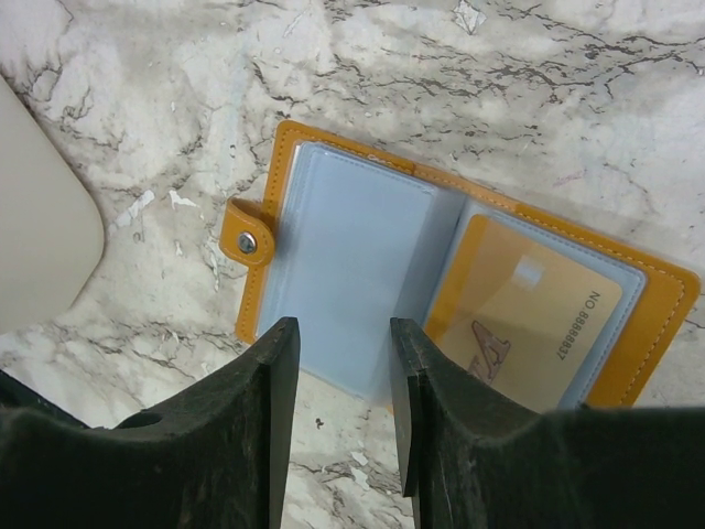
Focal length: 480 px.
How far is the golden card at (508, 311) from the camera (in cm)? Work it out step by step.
Physical size ≈ 5.3 cm
Opposite edges: (444, 278), (587, 353)
Size in pixels = √((587 - 444)² + (353 - 278)²) = 161 px
Distance from the camera = focal length × physical size / size in pixels = 480 × 5.3 / 161 = 15.8 cm
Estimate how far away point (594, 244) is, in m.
0.14
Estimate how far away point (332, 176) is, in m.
0.18
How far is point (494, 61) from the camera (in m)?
0.16
